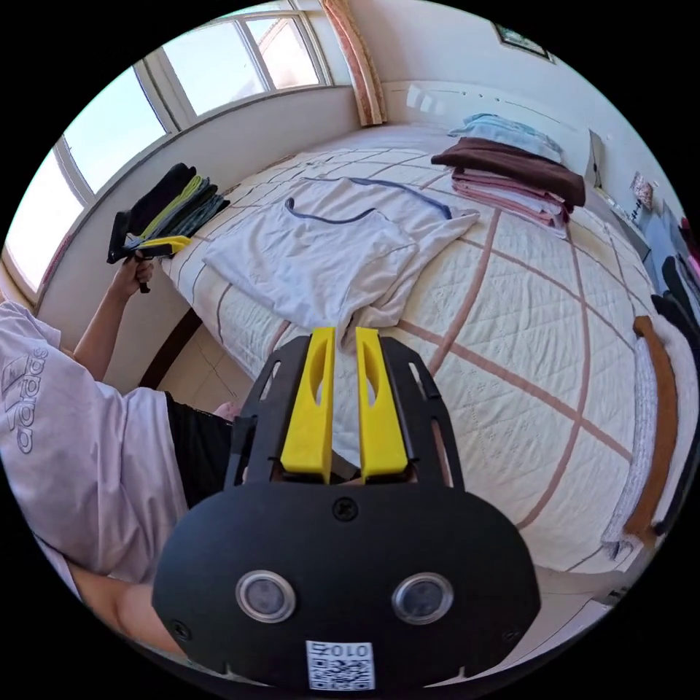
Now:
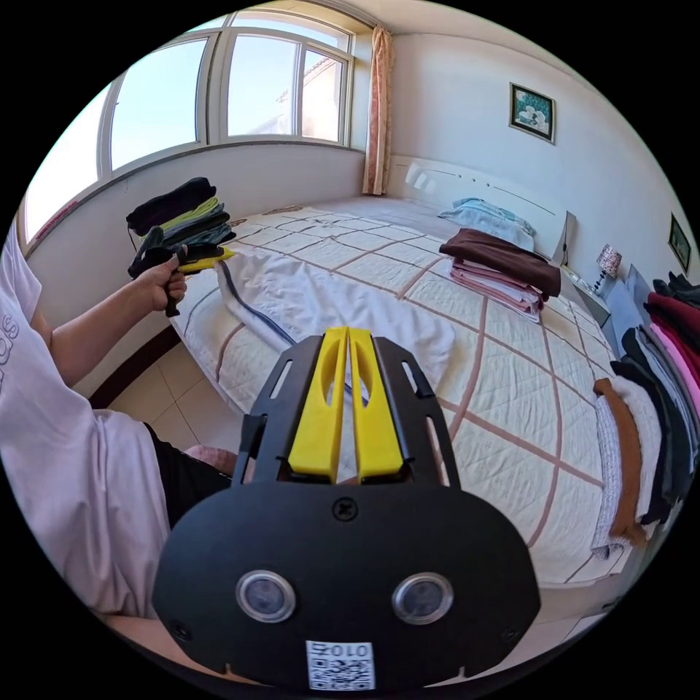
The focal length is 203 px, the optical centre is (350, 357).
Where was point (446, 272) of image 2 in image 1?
[449, 186]
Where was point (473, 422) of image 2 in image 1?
[462, 357]
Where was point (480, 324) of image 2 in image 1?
[487, 238]
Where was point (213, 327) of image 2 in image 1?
[208, 291]
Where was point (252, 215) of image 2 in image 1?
[246, 177]
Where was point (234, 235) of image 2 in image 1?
[228, 203]
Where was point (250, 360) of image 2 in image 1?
[236, 316]
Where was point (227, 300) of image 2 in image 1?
[217, 266]
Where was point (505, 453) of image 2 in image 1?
[504, 399]
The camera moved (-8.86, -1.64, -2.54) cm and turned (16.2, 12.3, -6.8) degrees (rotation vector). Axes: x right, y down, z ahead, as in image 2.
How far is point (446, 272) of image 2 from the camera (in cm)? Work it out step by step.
In image 1: (449, 186)
Lens distortion: too large to triangulate
Depth by eye: about 51.3 cm
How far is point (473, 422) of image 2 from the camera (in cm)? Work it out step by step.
In image 1: (462, 357)
Lens distortion: too large to triangulate
Depth by eye: about 22.3 cm
